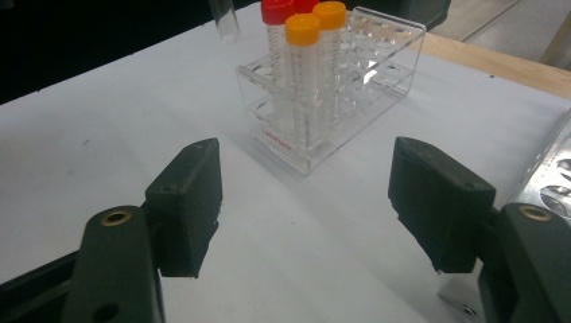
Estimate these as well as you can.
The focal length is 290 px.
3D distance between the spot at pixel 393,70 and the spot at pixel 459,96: 83 millimeters
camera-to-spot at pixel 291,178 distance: 249 millimeters
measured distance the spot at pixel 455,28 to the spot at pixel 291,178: 2148 millimeters
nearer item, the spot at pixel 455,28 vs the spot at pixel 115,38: the spot at pixel 115,38
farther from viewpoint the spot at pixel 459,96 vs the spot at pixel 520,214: the spot at pixel 459,96
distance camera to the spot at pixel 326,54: 195 millimeters
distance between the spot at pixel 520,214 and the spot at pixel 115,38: 709 millimeters
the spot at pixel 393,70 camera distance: 282 millimeters
